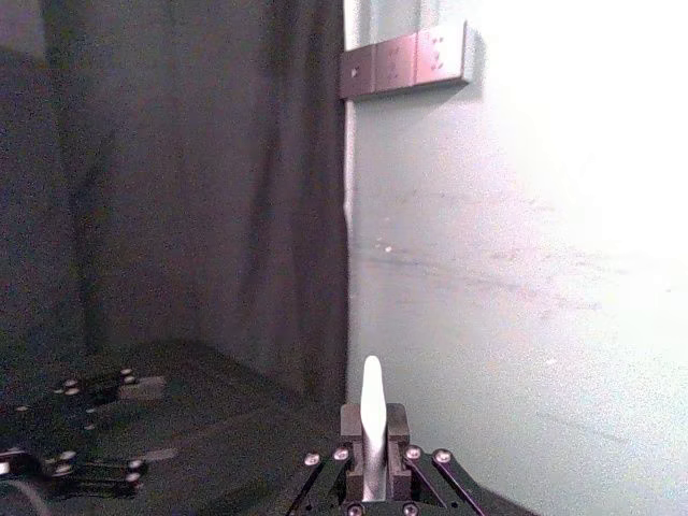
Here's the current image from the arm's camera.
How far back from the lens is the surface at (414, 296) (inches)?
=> 32.4 in
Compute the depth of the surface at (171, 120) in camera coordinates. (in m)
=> 0.735 m
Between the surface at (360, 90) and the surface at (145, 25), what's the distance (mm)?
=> 382 mm
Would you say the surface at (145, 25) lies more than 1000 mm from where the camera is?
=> no
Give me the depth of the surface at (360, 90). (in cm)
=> 80.9 cm
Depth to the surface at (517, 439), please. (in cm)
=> 71.1 cm
